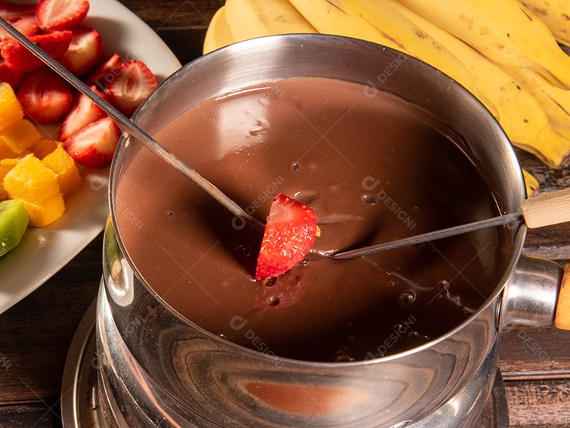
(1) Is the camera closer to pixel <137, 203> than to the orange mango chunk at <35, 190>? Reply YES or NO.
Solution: YES
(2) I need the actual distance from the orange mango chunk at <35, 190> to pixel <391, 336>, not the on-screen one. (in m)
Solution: 0.22 m
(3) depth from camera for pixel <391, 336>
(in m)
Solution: 0.40 m
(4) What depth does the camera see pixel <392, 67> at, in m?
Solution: 0.45 m
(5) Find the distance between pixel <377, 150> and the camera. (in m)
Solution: 0.45 m
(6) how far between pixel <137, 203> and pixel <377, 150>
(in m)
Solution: 0.09 m
